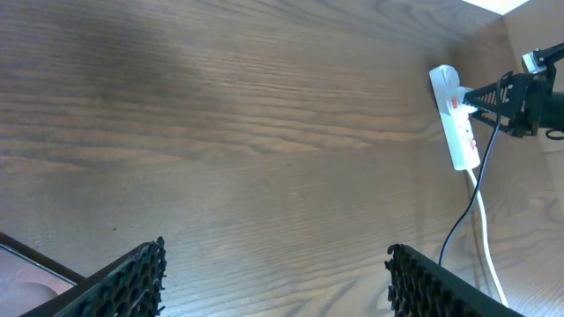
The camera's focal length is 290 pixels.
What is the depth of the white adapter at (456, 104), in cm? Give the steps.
Physical size ≈ 20.6 cm
Opposite edges: (447, 65), (472, 168)
Apparent size = √((472 − 447)² + (168 − 65)²) = 106 px
Distance from the camera = focal length × physical size ÷ apparent size = 290 × 20.6 ÷ 106 = 56.4 cm
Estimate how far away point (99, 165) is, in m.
0.263
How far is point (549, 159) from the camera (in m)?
0.769
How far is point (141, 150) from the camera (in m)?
0.283
